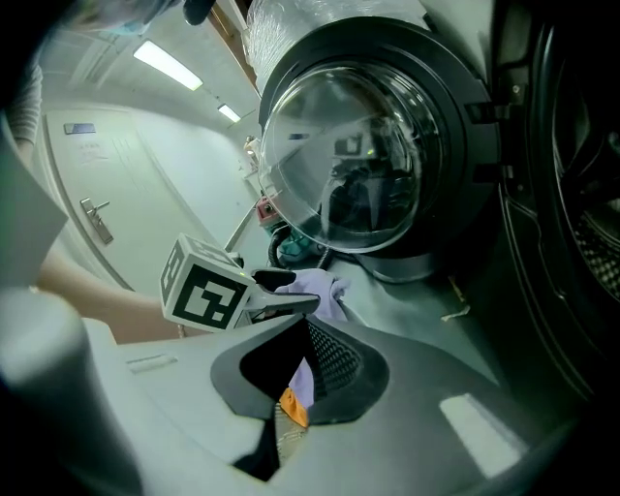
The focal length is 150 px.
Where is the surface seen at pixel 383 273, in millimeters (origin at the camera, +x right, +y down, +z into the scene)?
(257, 94, 466)

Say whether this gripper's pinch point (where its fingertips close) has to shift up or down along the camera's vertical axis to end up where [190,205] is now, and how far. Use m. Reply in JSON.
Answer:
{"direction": "up", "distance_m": 0.508}

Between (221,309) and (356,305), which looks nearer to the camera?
(221,309)

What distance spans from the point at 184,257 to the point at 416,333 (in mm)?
566

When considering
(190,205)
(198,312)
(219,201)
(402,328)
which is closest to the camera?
(198,312)

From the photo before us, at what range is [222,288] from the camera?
111mm

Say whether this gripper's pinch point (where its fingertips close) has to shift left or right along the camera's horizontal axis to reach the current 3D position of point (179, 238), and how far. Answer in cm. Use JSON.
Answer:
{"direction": "left", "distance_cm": 12.1}

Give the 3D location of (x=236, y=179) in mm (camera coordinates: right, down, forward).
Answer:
(-1504, -1407, 2754)

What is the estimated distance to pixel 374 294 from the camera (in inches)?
20.59

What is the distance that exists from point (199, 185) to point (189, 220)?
66.1 cm

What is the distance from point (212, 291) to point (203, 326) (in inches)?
1.46

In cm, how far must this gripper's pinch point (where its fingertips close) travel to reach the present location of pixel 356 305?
50.5

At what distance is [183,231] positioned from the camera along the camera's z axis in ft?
3.780

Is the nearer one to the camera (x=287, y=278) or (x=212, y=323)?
(x=212, y=323)

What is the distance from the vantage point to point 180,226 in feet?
3.716

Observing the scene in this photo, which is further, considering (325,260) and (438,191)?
(325,260)

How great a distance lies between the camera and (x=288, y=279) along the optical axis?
25.4 centimetres

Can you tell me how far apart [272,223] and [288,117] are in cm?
54.4

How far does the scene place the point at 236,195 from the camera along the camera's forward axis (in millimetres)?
2532

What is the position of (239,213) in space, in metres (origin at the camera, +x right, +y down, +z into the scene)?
(-1.201, -0.575, 2.399)

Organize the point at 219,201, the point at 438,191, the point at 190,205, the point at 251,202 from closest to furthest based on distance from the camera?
the point at 438,191 < the point at 190,205 < the point at 219,201 < the point at 251,202

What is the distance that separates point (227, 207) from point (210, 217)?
0.507m

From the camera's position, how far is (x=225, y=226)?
6.134 ft

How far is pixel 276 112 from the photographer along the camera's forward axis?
182 millimetres

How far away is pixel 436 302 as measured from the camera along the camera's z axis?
1.223ft

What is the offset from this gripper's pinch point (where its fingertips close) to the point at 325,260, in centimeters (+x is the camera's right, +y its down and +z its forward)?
(6.2, -0.8, 37.0)

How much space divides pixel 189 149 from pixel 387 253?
2696 mm
